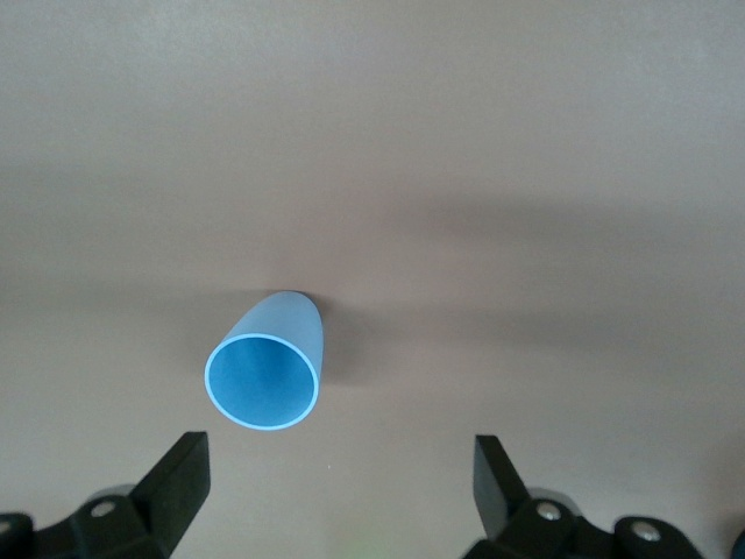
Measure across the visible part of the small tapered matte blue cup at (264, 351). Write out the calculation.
Actual size ≈ 9.8 cm
Opposite edges: (264, 299), (264, 429)
Size in the image = 429 - 299 = 130 px
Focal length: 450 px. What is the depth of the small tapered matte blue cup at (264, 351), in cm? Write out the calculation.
Depth = focal length · actual size / size in the image = 450 · 9.8 / 130 = 33.9 cm
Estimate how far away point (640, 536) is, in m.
0.093
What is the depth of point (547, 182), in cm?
35.9
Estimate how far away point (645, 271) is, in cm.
38.6
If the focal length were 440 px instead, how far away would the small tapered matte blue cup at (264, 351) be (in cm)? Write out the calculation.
Depth = focal length · actual size / size in the image = 440 · 9.8 / 130 = 33.2 cm
